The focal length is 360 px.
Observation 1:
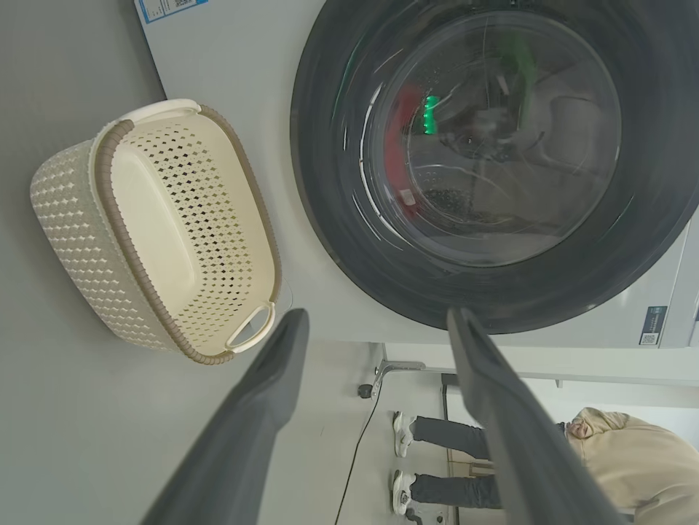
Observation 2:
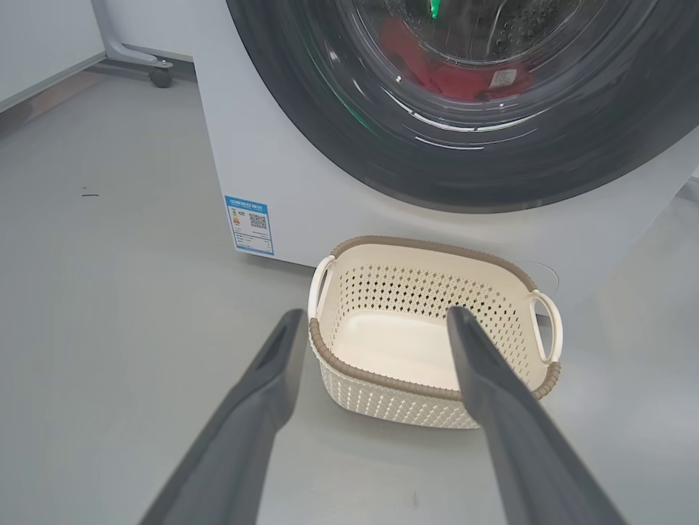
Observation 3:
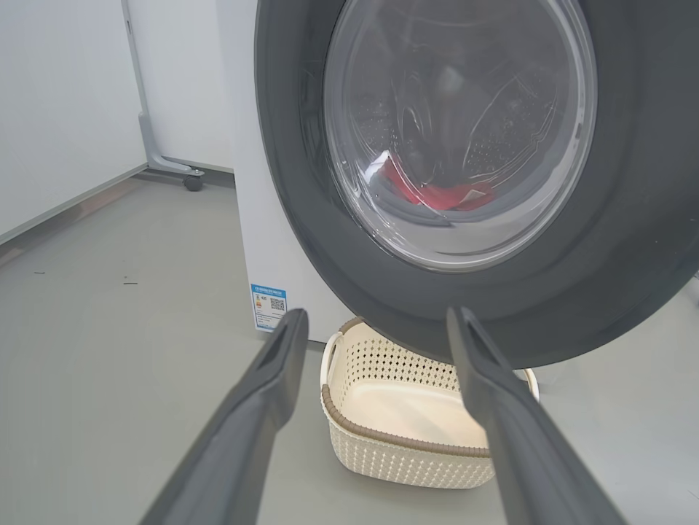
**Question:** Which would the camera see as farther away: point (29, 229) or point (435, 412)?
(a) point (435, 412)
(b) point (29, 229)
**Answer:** b

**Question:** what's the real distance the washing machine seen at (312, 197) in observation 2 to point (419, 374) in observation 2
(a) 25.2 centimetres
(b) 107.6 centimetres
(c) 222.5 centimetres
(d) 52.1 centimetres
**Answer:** a

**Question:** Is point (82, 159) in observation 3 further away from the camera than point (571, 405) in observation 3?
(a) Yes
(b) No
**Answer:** a

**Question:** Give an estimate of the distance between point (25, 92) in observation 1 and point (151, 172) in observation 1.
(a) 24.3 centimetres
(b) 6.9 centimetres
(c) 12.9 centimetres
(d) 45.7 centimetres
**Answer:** c

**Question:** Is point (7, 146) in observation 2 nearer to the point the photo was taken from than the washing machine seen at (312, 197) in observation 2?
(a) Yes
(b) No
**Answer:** b

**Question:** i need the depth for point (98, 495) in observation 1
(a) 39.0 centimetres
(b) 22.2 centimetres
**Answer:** a

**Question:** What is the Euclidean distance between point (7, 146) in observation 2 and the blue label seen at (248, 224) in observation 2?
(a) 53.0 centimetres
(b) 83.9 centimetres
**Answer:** a

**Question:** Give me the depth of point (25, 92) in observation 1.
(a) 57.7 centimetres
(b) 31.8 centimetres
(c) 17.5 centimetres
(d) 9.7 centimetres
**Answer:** b

